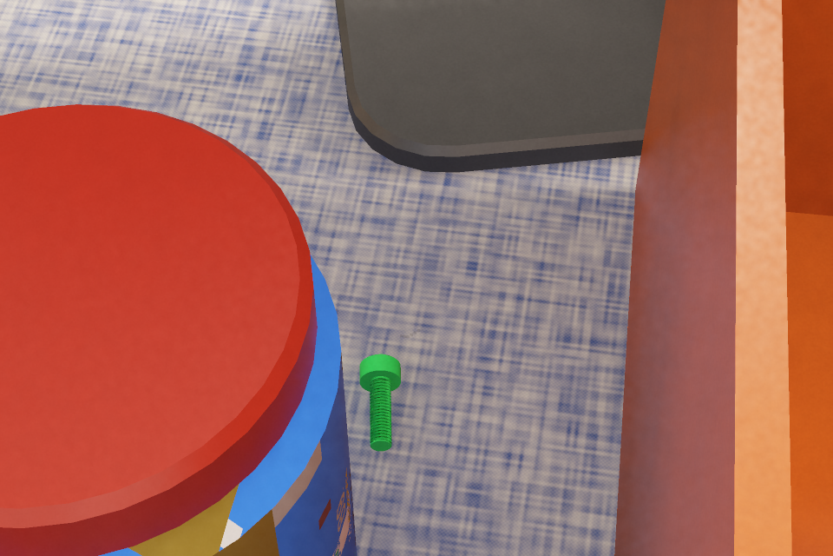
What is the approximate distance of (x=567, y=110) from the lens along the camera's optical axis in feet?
1.33

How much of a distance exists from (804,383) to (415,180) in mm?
111

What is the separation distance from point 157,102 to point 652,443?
20.6 centimetres

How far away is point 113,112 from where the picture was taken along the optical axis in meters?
0.27

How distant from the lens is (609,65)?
0.41 meters

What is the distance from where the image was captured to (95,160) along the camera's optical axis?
25.9cm

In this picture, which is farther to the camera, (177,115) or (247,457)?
(177,115)

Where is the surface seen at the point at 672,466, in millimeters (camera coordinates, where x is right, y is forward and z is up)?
(37, 225, -27)

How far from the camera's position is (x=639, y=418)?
30.5 centimetres

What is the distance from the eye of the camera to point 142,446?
22.6cm

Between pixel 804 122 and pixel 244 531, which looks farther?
pixel 804 122

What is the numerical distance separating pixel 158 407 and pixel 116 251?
3.1 centimetres

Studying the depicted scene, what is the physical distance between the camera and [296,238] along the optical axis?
0.25 metres

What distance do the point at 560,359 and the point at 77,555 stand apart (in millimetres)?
166

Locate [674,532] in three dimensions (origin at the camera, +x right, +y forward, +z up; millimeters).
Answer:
(35, 212, -34)

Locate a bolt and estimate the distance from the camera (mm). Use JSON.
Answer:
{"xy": [380, 387], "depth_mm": 358}

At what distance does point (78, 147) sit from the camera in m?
0.26

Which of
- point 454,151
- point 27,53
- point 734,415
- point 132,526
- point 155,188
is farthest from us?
point 27,53
